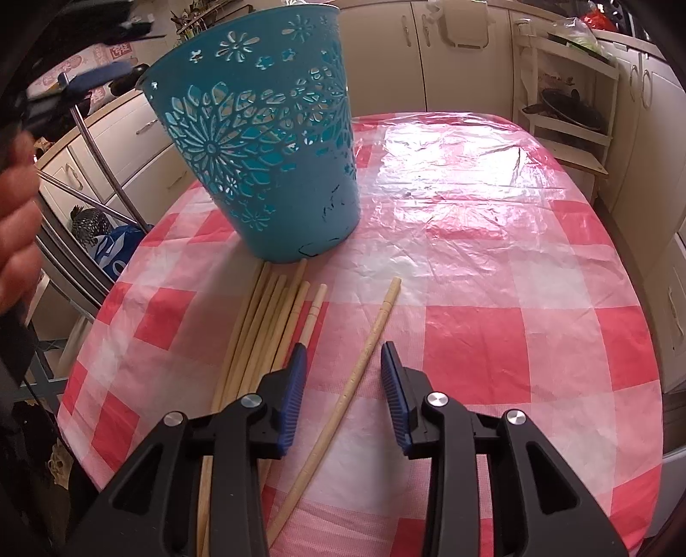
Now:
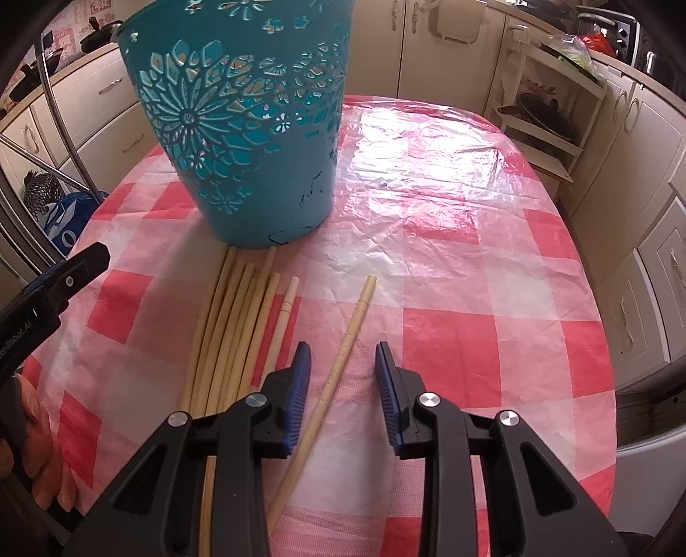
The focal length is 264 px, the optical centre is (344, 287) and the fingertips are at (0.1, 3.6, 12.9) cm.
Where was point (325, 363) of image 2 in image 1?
[349, 362]
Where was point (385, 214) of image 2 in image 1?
[409, 221]
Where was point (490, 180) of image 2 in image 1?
[513, 177]
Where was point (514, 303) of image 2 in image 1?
[543, 294]
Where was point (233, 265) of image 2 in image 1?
[268, 278]
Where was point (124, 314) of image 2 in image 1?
[169, 325]
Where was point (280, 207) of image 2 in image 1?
[305, 220]
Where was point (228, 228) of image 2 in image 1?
[262, 244]
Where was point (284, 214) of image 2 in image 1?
[309, 227]
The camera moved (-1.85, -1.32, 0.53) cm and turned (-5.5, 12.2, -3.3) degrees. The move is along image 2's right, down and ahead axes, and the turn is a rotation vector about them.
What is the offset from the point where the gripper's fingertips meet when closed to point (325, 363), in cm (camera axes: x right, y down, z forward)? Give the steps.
Same point in image 1: (349, 362)
Lens distortion: small
With the camera's turn undone = (349, 362) rotated by (5.5, -12.2, 3.3) degrees = (289, 335)
Disparity in x = 289 − 325 = -36 px
Pixels from centre = 289 − 344 = -55 px
Depth = (focal length × move right − pixels from centre × move ahead) ÷ disparity = (264 × (-1.85) − (-55) × 0.53) ÷ (-36) = (-488.4 − (-29.15)) ÷ (-36) = -459.25 ÷ (-36) = 12.8 cm
Right of the camera = (x − centre x) × depth ÷ focal length = (325 − 344) × 12.8 ÷ 264 = -0.9 cm
Down from the camera = (y − centre y) × depth ÷ focal length = (363 − 287) × 12.8 ÷ 264 = 3.7 cm
Offset = (right, down, depth) − fingertips = (-0.9, 3.7, 12.8) − (0.1, 3.6, 12.9) = (-1.0, 0.1, -0.1) cm
Between the fingers? yes
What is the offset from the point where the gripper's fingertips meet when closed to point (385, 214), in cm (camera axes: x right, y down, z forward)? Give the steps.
Same point in image 1: (409, 221)
Lens distortion: small
With the camera's turn undone = (409, 221) rotated by (5.5, -12.2, 3.3) degrees = (357, 198)
Disparity in x = 357 − 385 = -28 px
Pixels from centre = 357 − 344 = 13 px
Depth = (focal length × move right − pixels from centre × move ahead) ÷ disparity = (264 × (-1.85) − 13 × 0.53) ÷ (-28) = (-488.4 − 6.89) ÷ (-28) = -495.29 ÷ (-28) = 17.7 cm
Right of the camera = (x − centre x) × depth ÷ focal length = (385 − 344) × 17.7 ÷ 264 = 2.7 cm
Down from the camera = (y − centre y) × depth ÷ focal length = (214 − 287) × 17.7 ÷ 264 = -4.9 cm
Offset = (right, down, depth) − fingertips = (2.7, -4.9, 17.7) − (0.1, 3.6, 12.9) = (2.6, -8.5, 4.8) cm
Between the fingers? no
